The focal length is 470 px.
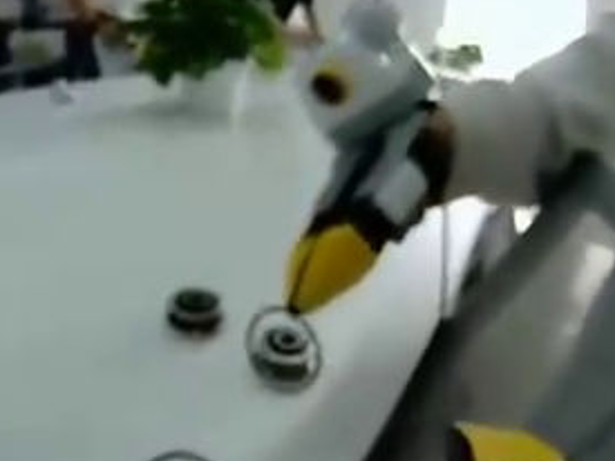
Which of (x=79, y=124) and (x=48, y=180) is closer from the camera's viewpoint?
(x=48, y=180)

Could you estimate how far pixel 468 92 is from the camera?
1.038ft

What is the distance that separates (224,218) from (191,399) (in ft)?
0.920

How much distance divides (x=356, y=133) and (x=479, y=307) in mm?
201

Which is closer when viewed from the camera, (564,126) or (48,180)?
(564,126)

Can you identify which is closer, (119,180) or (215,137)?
(119,180)

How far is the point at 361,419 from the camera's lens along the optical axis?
0.964 feet

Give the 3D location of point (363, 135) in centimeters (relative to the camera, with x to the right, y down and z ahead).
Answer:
(3.7, -6.0, 30.1)

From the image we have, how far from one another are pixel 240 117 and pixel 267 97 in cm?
29.9

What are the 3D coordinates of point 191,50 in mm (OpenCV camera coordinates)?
(-217, -358, 875)

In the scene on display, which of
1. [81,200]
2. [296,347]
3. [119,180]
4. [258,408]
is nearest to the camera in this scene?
[258,408]

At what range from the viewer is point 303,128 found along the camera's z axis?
98.7cm

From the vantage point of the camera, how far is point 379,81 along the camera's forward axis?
0.271 metres

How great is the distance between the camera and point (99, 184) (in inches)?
22.61

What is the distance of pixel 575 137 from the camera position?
32.8 cm

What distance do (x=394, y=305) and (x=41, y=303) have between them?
30.4 cm

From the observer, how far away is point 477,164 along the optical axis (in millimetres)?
314

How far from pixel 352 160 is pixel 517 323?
6.86 inches

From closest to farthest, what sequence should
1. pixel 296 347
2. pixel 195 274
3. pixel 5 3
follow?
pixel 296 347 → pixel 195 274 → pixel 5 3

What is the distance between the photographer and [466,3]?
15.316ft

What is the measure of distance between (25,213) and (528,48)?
5.267 m

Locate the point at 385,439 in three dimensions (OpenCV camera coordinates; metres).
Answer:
(0.060, 0.138, 0.298)

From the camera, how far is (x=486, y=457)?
97 millimetres
